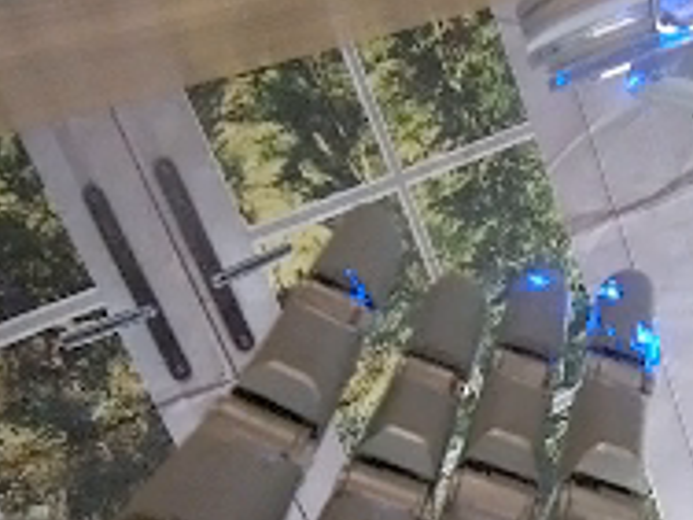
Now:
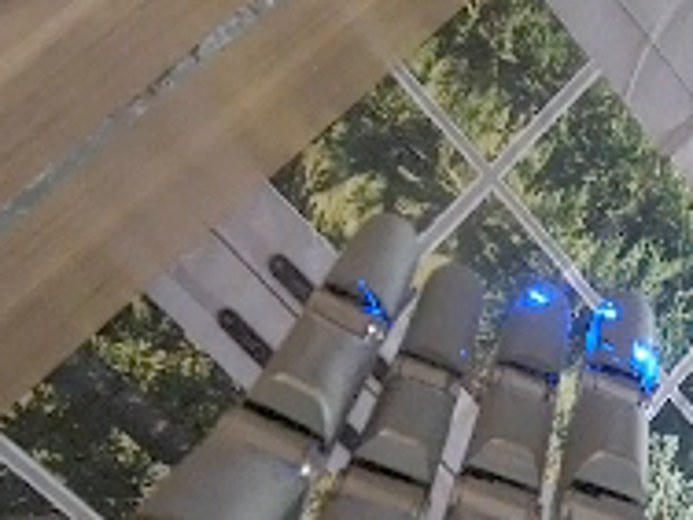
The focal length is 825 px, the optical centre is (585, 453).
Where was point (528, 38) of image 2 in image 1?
[479, 78]
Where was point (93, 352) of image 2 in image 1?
out of view
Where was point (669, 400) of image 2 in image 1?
hidden
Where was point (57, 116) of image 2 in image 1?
out of view
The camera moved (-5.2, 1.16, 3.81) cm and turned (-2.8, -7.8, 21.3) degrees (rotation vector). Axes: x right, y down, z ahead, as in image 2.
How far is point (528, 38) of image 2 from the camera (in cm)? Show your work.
Match in image 1: (479, 78)
Lens distortion: small, but non-square pixels can throw off triangulation
Estimated depth ≈ 58.4 cm
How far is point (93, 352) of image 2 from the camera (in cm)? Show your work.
Match in image 1: out of view, so can't triangulate
Estimated depth ≈ 49.4 cm
